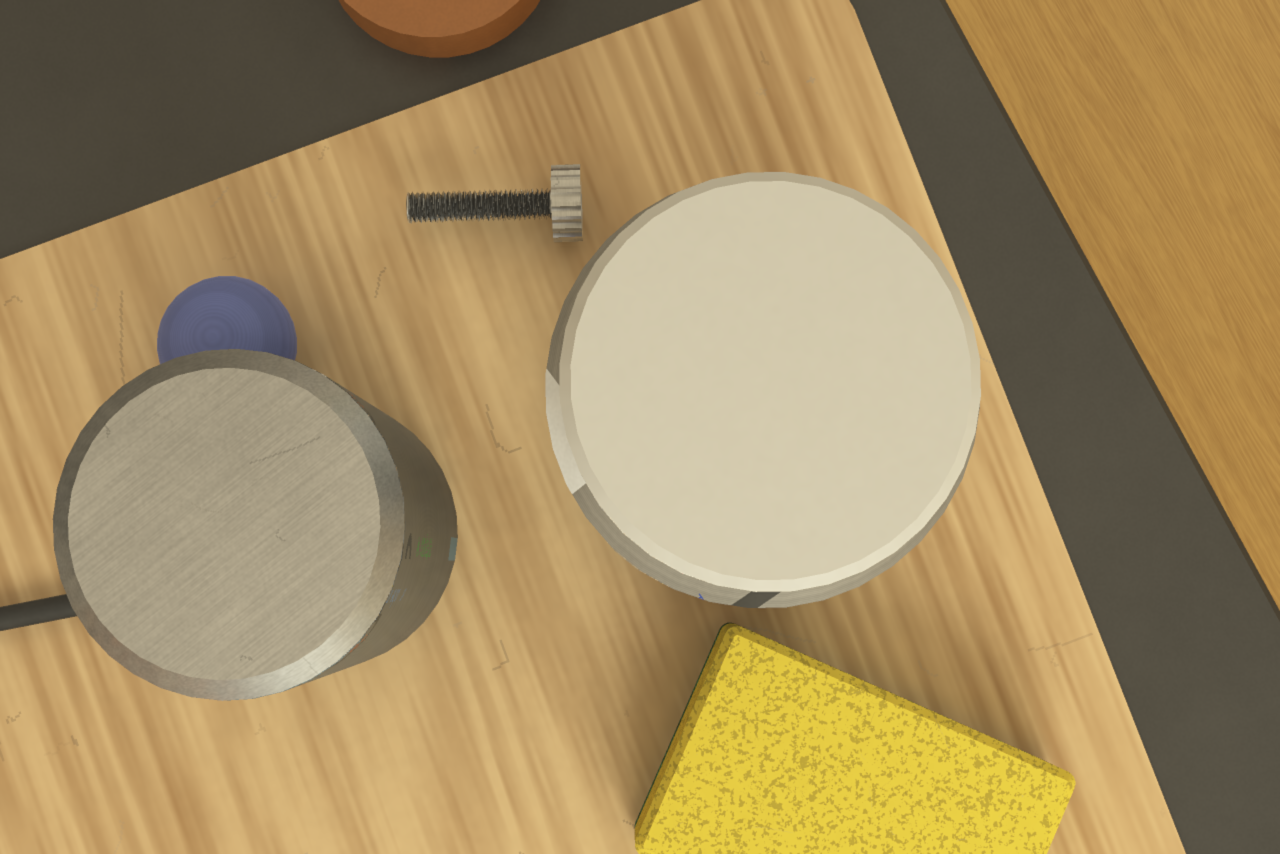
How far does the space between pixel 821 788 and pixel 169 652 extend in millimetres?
161

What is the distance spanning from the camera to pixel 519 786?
47.5cm

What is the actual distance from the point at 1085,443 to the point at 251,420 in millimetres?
223

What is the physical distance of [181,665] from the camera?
355 millimetres

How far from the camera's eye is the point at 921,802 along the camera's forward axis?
0.44m

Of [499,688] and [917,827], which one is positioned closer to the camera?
[917,827]

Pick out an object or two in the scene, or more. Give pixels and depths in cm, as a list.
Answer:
- bolt (510,205): 47.2 cm
- sponge (835,768): 44.3 cm

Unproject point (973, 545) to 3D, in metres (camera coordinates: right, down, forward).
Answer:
(0.083, 0.030, 0.480)

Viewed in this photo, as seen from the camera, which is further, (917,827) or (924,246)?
(917,827)

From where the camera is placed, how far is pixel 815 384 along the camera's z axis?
1.079 feet

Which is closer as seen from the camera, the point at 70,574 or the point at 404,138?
the point at 70,574

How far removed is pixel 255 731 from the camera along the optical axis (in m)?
0.47

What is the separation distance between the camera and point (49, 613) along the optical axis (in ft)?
1.54

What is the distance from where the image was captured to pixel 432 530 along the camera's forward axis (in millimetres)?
412

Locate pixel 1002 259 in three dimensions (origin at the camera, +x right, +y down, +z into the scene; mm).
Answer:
(92, -42, 486)

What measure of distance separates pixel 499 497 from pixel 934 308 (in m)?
0.18

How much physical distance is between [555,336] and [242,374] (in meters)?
0.06

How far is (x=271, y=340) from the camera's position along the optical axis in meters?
0.46
